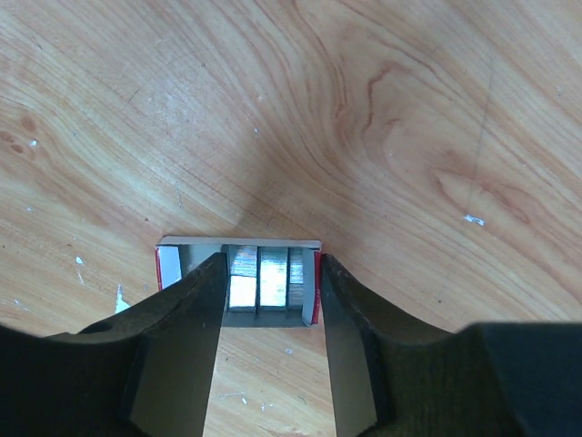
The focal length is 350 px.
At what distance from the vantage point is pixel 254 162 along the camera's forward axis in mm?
138

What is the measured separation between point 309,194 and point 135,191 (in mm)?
70

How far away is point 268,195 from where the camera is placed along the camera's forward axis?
14.3 cm

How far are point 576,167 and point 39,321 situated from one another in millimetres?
243

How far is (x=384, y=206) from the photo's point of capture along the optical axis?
0.474 ft

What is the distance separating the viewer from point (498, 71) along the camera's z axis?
126 mm

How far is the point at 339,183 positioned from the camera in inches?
5.55

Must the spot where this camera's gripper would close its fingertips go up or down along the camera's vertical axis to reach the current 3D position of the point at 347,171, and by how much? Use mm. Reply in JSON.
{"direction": "up", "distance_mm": 37}

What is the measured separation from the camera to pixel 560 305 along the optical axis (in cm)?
16.2

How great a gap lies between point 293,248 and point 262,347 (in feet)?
0.18

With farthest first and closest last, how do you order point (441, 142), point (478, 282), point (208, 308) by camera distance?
point (478, 282)
point (441, 142)
point (208, 308)

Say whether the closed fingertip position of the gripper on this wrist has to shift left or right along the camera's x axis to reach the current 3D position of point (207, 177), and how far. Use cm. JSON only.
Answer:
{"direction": "left", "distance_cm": 2.5}

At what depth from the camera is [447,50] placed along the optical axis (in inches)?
4.85

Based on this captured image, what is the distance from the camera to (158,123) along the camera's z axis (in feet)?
0.43

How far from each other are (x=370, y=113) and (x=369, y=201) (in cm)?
3.5

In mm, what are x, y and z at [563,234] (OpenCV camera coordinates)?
(117, 8, 149)

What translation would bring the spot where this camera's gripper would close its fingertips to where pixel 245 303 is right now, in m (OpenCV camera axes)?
(-0.013, 0.020, 0.010)

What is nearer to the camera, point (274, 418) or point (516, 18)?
point (516, 18)

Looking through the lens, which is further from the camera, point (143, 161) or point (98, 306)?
point (98, 306)

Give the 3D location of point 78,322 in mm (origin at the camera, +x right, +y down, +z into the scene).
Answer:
(-99, 50, 165)

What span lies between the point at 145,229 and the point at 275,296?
0.206ft

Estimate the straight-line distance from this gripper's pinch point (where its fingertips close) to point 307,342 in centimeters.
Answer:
4.9

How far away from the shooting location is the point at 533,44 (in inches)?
4.81

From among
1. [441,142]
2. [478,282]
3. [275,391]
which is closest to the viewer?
[441,142]

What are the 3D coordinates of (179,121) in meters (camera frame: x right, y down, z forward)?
(-0.041, -0.035, 0.132)

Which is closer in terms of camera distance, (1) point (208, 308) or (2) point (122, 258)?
(1) point (208, 308)

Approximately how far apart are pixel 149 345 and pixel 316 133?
0.10 metres
